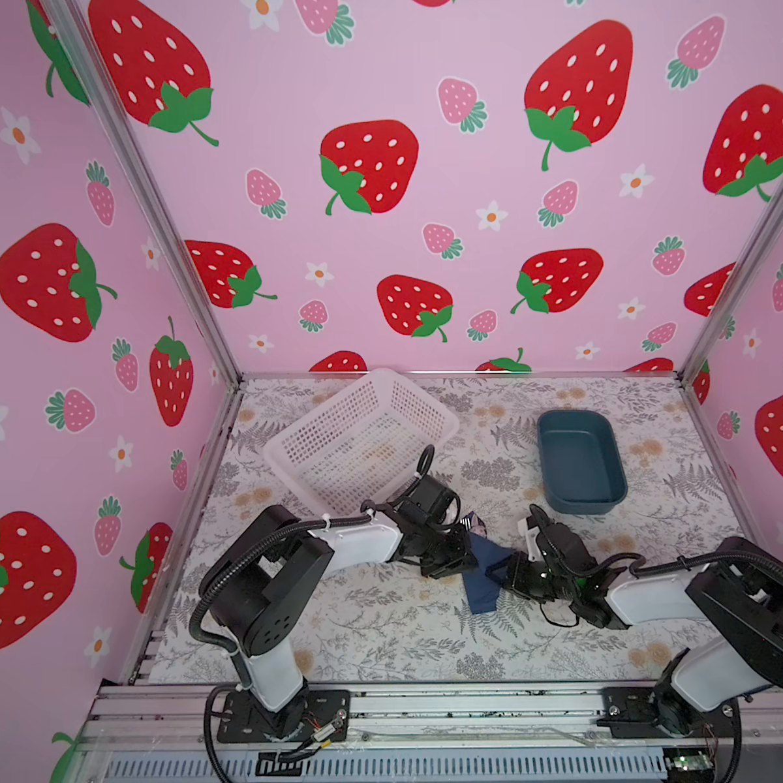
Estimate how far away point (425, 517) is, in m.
0.743
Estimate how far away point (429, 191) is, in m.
0.924
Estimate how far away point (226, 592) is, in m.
0.480
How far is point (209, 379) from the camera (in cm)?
119.0
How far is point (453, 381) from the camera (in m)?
1.238
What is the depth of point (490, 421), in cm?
115.3
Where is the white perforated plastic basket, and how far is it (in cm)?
(354, 451), 107.9 cm
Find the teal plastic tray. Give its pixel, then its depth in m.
(579, 453), 1.084 m
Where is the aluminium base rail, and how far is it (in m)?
(465, 712), 0.770 m
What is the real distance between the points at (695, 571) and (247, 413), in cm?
101.0
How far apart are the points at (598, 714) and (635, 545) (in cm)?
31.8
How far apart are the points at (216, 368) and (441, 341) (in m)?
0.575
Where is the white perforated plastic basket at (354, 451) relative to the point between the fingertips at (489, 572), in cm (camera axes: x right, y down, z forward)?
-28.5, -21.6, 18.0
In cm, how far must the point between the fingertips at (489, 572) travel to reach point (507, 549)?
6.1
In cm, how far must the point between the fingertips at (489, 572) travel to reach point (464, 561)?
10.5
